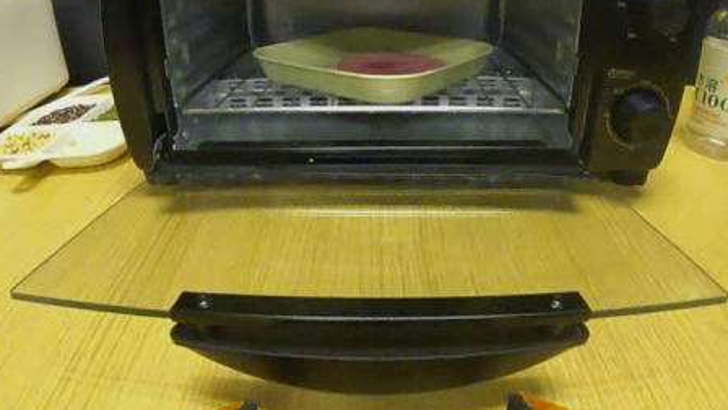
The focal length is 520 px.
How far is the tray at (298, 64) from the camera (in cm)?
35.6
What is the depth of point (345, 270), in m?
0.247
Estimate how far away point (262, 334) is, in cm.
14.7
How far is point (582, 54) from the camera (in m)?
0.261
